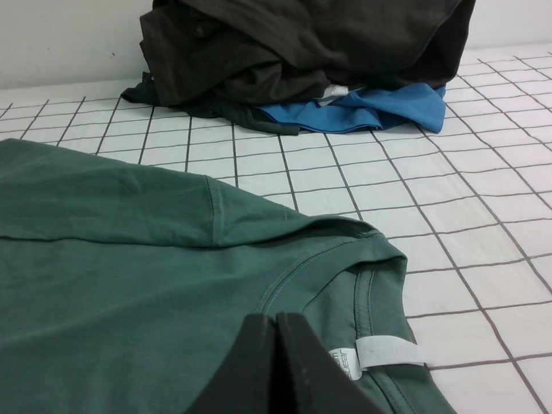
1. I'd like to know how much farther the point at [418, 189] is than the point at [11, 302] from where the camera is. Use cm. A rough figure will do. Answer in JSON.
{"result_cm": 13}
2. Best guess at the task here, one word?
Folding
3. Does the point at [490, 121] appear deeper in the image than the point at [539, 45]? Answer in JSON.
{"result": false}
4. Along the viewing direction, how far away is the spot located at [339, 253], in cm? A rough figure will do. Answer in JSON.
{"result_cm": 37}
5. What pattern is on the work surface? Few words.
Black grid lines on white
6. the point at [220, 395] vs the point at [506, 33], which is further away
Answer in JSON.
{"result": "point at [506, 33]"}
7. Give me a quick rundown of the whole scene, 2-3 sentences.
A dark green garment is spread across the near part of a light work surface, with small white tags showing near its lower right edge. Behind it sits a heap of dark and blue fabric. The dark tip of the gripper pokes in at the bottom of the frame.
